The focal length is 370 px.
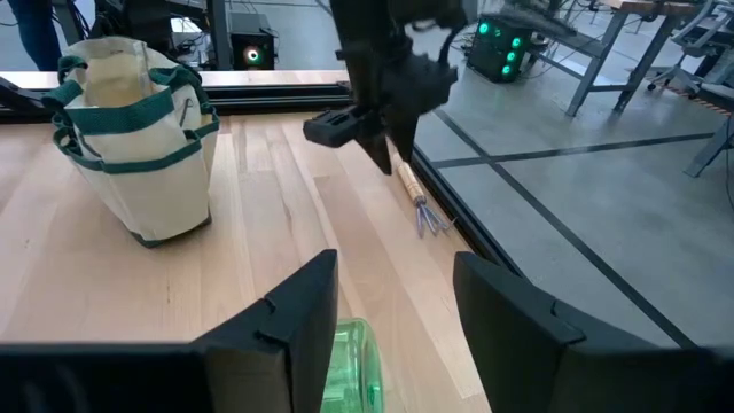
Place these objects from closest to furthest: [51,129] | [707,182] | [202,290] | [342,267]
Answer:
[202,290] → [342,267] → [51,129] → [707,182]

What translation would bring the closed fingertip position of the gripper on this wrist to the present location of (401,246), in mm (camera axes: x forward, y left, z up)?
(305, -30, -28)

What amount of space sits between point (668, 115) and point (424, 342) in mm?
4044

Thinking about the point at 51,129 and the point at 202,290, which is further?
the point at 51,129

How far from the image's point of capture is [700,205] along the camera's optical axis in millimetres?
2167

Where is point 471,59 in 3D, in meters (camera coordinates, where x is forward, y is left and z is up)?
(3.615, -1.038, 1.413)

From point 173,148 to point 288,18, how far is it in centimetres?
443.4

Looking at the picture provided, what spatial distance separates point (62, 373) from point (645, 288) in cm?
202.6

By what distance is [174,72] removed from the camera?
0.317 metres

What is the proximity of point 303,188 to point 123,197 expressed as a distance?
20.4 centimetres

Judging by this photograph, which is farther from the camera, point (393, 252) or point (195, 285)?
point (393, 252)

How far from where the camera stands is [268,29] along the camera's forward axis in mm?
2255

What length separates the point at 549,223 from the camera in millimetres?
1879

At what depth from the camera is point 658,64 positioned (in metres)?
3.736

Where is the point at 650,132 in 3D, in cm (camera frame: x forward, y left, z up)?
(292.5, -226.7, 56.7)

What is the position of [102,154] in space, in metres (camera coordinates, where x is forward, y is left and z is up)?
(0.288, 0.206, 0.039)

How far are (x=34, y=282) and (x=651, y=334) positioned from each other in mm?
1815

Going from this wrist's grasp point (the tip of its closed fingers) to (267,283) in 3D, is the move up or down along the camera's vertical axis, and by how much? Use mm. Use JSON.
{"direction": "down", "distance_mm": 57}

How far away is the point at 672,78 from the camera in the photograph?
11.833 ft

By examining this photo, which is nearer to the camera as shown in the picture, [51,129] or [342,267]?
[342,267]

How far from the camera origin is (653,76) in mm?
3672

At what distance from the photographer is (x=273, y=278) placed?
359mm

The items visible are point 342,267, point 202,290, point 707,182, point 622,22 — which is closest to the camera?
point 202,290

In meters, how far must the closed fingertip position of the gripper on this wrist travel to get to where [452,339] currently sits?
0.251

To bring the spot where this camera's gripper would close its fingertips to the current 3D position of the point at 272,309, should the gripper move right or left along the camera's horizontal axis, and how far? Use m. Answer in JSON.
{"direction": "left", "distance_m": 0.028}

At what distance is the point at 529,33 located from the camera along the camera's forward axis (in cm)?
327.1

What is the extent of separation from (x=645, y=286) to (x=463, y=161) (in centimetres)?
109.9
